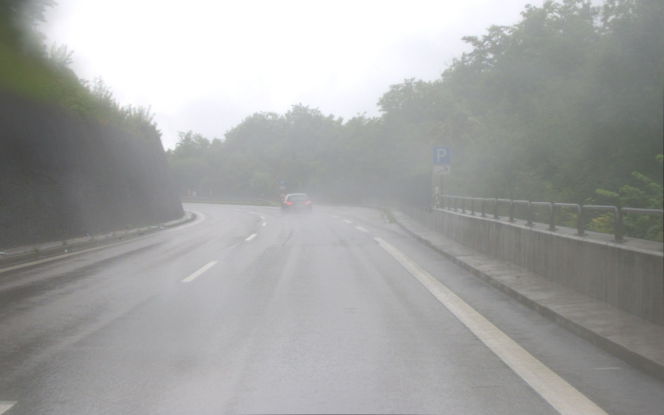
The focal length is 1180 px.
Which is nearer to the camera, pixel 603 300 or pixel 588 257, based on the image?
pixel 603 300

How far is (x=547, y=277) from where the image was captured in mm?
17824

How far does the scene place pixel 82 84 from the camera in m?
49.2

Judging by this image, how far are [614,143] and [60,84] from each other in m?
22.7

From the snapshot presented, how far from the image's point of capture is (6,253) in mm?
25615

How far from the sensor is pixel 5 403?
335 inches

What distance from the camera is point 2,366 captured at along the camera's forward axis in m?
10.3

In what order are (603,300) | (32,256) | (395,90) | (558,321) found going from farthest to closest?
(395,90), (32,256), (603,300), (558,321)

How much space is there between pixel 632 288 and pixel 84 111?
3460 cm

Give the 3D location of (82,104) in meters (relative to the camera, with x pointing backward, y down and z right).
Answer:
(-46.83, -3.89, -9.79)

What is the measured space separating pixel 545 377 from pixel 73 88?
37958 mm

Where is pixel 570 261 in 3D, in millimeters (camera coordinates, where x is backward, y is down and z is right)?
(-16625, 813, 3373)

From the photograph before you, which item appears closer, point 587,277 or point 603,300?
point 603,300

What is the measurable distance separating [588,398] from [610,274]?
5.51 meters

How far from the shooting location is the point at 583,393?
8.94m

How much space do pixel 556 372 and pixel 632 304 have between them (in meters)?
3.48

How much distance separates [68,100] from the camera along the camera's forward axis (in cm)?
4459

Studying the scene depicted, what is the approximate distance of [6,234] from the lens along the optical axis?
1125 inches

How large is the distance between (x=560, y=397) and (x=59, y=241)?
87.8 feet

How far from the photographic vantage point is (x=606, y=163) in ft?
113

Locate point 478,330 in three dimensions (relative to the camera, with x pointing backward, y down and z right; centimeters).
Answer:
(-3836, 409, 480)

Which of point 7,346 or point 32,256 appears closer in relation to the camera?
point 7,346

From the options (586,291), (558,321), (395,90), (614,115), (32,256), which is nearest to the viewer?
(558,321)
